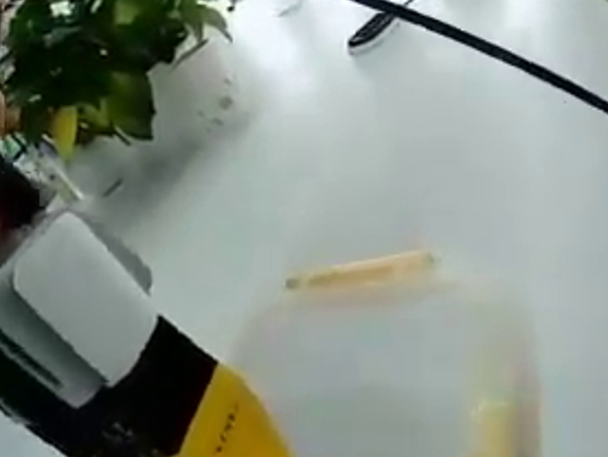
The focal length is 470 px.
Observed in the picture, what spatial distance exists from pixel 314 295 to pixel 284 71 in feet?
1.57

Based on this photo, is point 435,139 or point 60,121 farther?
point 60,121

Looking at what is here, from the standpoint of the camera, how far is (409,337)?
231 mm

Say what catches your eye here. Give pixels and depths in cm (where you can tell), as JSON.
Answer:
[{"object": "potted plant", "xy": [119, 36], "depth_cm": 50.6}, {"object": "black cable", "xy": [558, 80]}, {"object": "yellow latch", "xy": [361, 273], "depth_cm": 28.3}, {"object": "white table", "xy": [602, 277], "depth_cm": 19.0}]

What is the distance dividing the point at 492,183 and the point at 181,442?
0.25 metres

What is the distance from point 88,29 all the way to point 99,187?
322mm

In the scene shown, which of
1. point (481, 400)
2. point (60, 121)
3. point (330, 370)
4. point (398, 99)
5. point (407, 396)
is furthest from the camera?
point (60, 121)

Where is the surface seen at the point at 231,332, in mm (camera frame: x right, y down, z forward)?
(-52, 70, 314)

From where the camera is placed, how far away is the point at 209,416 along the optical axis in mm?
93

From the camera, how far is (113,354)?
0.08 meters

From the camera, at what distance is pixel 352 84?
503 mm

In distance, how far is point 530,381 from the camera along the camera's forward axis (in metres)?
0.18

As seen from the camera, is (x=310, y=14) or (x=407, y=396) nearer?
(x=407, y=396)

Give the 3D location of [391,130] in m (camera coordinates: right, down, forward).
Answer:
(0.072, -0.084, 0.387)

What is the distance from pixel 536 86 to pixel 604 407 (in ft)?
0.89

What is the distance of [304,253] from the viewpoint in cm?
32.9

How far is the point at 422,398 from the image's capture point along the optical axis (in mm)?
201

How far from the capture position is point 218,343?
313mm
